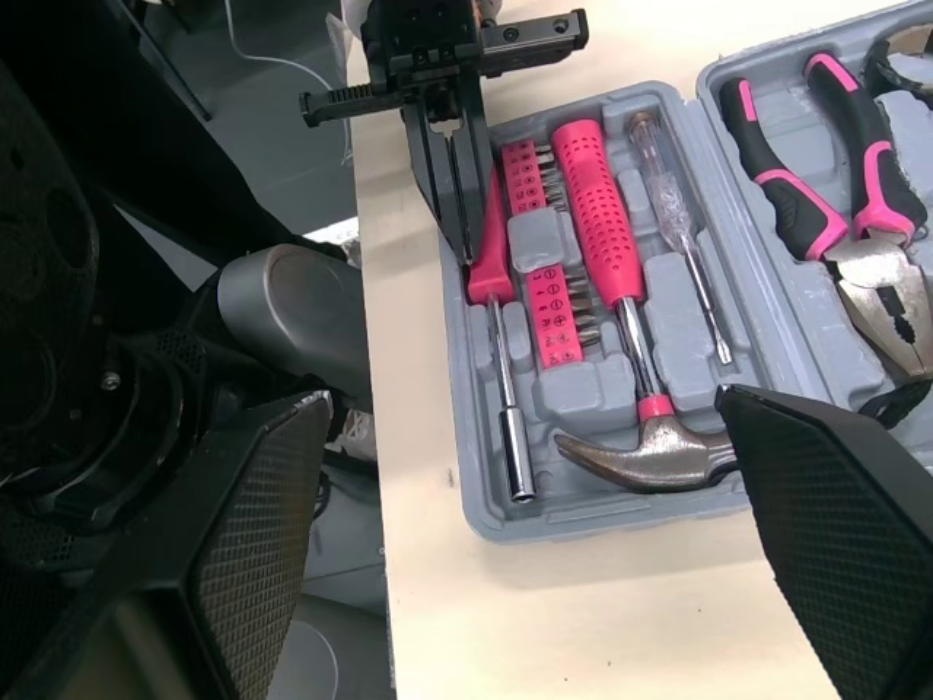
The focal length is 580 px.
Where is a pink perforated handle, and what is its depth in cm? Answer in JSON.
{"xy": [601, 218], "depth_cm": 24.1}
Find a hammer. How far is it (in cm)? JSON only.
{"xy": [675, 458], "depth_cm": 19.5}
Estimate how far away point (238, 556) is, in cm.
6.5
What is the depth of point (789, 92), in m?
0.255
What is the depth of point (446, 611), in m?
0.214
